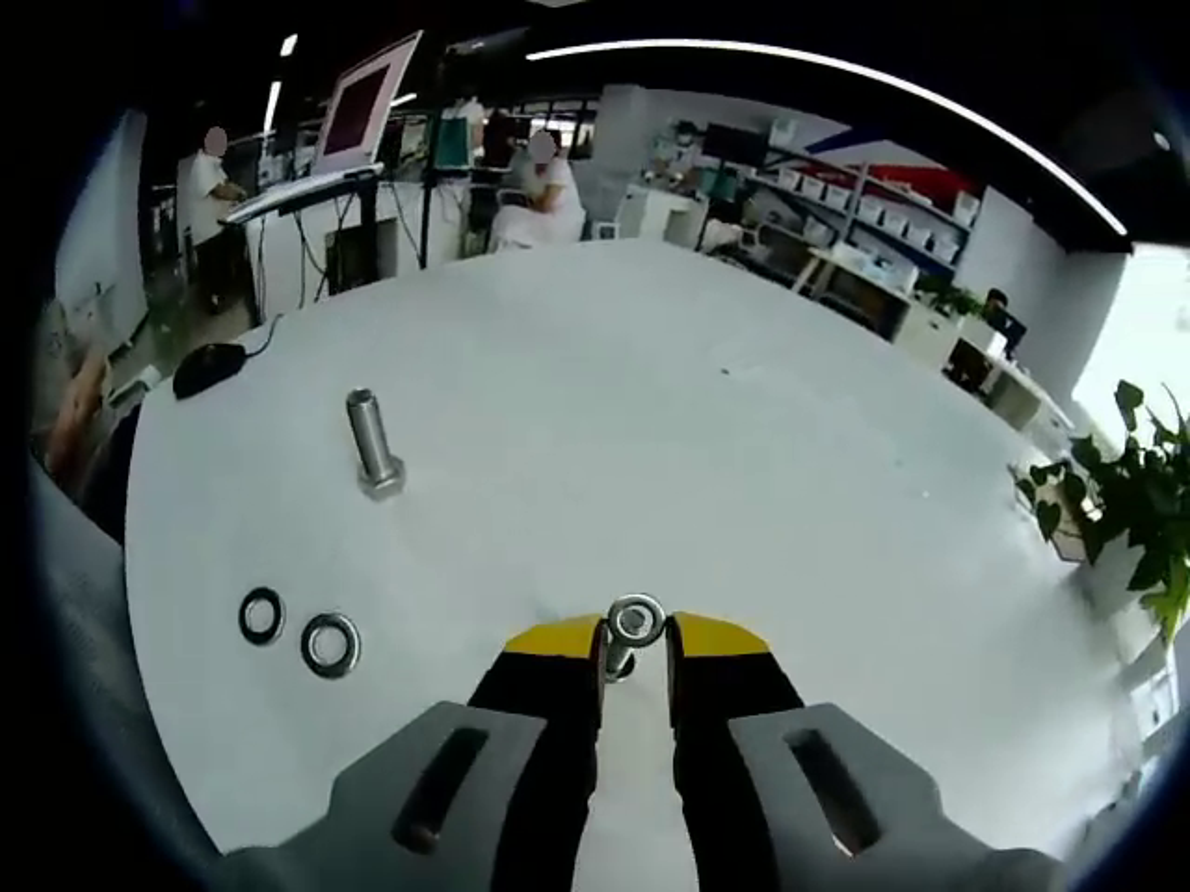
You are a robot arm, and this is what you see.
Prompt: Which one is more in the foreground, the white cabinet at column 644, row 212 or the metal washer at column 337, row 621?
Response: the metal washer

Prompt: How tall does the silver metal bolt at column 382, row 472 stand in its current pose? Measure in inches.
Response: roughly 2.6 inches

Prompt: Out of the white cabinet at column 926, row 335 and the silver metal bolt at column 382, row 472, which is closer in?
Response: the silver metal bolt

